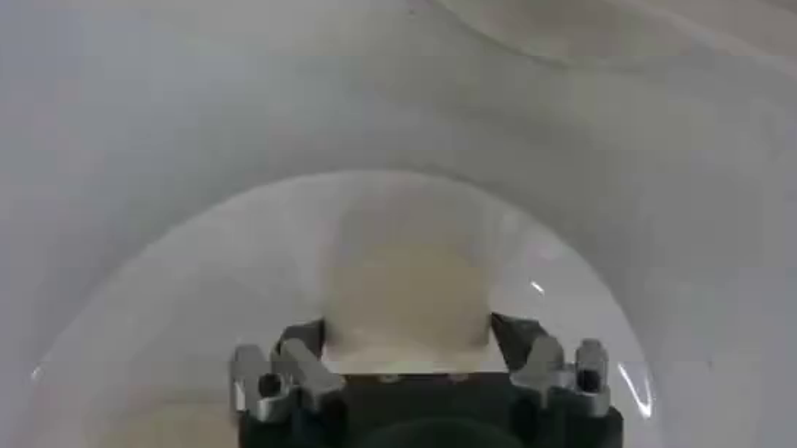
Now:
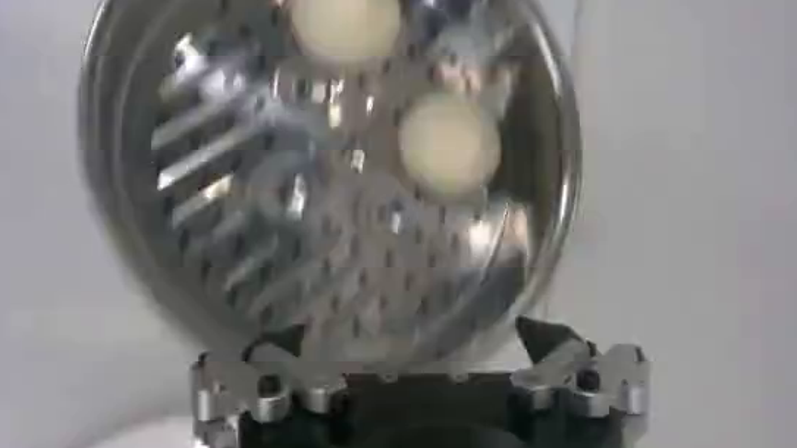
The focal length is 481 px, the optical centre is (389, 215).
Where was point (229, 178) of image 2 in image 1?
out of view
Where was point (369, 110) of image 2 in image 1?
out of view
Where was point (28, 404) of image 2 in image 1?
[124, 137]
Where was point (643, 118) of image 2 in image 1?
out of view
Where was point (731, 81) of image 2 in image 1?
out of view
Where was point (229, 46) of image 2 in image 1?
out of view
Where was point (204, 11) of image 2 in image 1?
out of view
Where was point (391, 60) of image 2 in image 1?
out of view
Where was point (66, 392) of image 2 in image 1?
[185, 127]
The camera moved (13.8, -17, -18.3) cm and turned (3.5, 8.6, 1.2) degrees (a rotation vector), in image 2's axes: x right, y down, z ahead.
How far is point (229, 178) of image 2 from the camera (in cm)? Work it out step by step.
In image 1: out of view, so can't triangulate
Depth ≈ 30.8 cm
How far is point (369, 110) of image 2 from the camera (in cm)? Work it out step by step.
In image 1: out of view, so can't triangulate
Depth ≈ 34.5 cm
